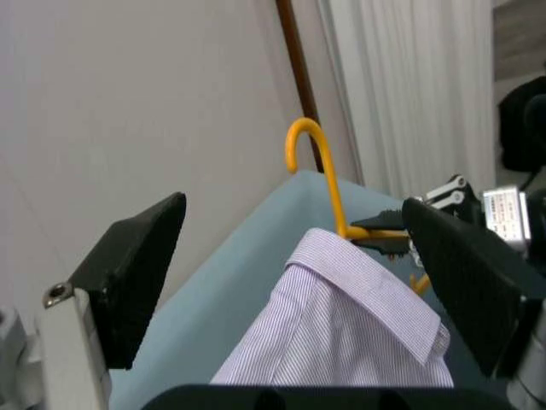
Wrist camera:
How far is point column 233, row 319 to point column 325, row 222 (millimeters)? Straight line: 374 mm.
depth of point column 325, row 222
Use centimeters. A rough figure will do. It's 86 cm away.
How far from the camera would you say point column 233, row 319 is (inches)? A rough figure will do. Maybe 25 in.
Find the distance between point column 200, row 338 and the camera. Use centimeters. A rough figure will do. Point column 200, row 338 sits about 59 cm away.
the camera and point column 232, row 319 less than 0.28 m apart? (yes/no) no
